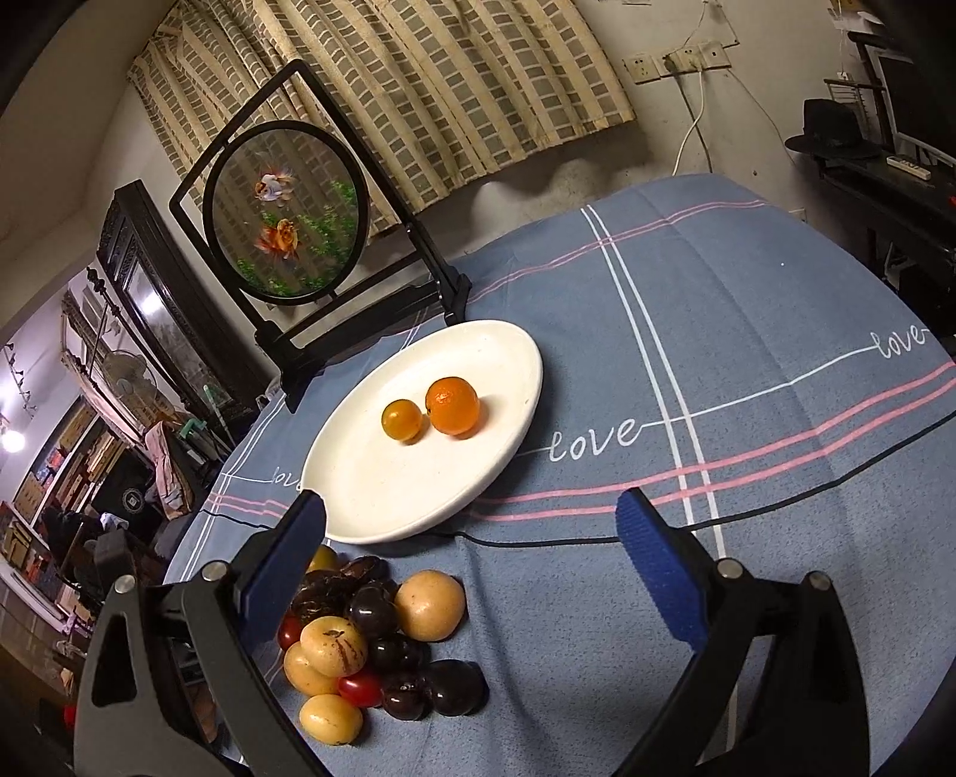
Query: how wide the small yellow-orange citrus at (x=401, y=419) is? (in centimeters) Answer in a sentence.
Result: The width of the small yellow-orange citrus at (x=401, y=419) is 4.0 cm.
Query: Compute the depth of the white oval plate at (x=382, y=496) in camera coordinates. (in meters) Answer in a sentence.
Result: The white oval plate at (x=382, y=496) sits 0.298 m from the camera.
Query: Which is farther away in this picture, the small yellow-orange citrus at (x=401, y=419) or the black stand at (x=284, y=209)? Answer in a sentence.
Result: When the small yellow-orange citrus at (x=401, y=419) and the black stand at (x=284, y=209) are compared by camera distance, the farther is the black stand.
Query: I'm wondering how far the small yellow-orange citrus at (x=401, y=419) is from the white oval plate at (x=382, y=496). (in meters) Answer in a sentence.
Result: The real-world distance between the white oval plate at (x=382, y=496) and the small yellow-orange citrus at (x=401, y=419) is approximately 0.069 m.
